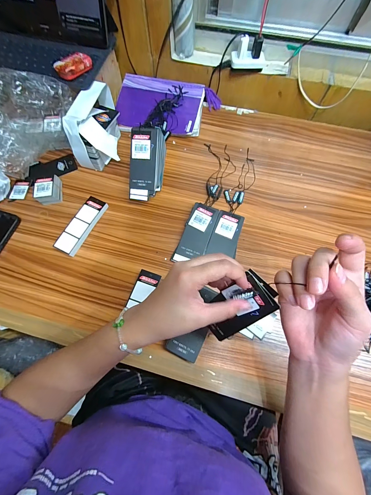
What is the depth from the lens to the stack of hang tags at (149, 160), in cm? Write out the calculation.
Opposite edges: (148, 128), (146, 201)
Actual span across the line of sight ≈ 14.4 cm
Span in pixels = √((148 - 146)² + (201 - 128)²) = 73 px
Focal length ≈ 220 px
Depth = focal length × actual span / span in pixels = 220 × 14.4 / 73 = 43.4 cm
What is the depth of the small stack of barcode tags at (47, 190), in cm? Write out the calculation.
Opposite edges: (33, 190), (62, 190)
Actual span across the line of sight ≈ 5.8 cm
Span in pixels = 62 - 33 = 29 px
Depth = focal length × actual span / span in pixels = 220 × 5.8 / 29 = 44.0 cm
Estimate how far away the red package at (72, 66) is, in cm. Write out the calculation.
Opposite edges: (57, 74), (90, 57)
Actual span across the line of sight ≈ 7.2 cm
Span in pixels = √((90 - 57)² + (74 - 57)²) = 37 px
Depth = focal length × actual span / span in pixels = 220 × 7.2 / 37 = 42.8 cm
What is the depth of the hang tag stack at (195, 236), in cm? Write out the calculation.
Opposite edges: (205, 204), (180, 261)
Actual span across the line of sight ≈ 11.6 cm
Span in pixels = √((205 - 180)² + (261 - 204)²) = 62 px
Depth = focal length × actual span / span in pixels = 220 × 11.6 / 62 = 41.2 cm
